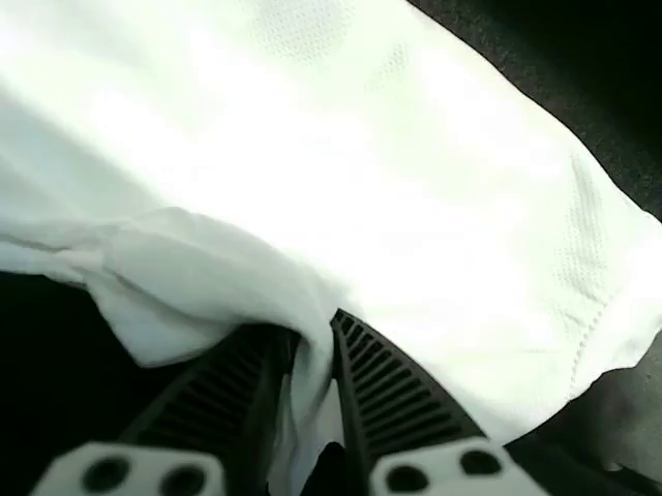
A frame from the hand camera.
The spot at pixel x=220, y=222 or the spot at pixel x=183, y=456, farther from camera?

the spot at pixel x=220, y=222

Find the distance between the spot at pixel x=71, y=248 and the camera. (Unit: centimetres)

13.1 centimetres

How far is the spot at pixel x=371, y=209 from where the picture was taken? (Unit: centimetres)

14.4 centimetres

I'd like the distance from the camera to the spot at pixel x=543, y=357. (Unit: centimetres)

15.3 centimetres

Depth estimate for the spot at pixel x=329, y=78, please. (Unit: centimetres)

13.8 centimetres

